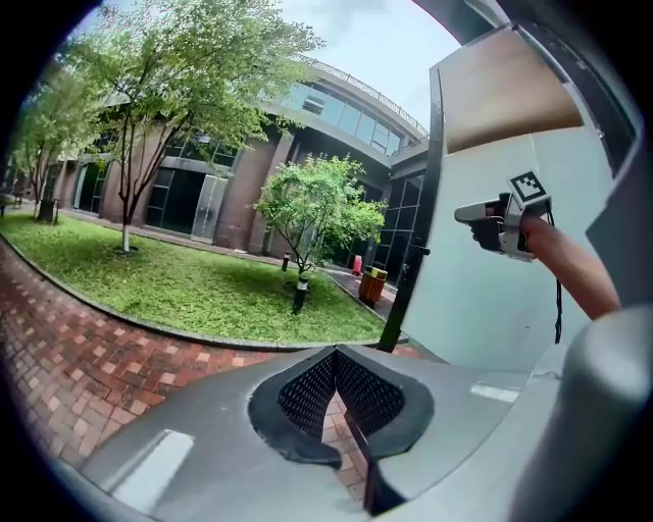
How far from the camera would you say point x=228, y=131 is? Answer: 2.13 m from the camera.
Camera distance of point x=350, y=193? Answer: It's about 2.40 m away.
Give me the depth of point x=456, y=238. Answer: That's 0.44 m.
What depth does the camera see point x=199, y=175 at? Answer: Its depth is about 4.43 m.
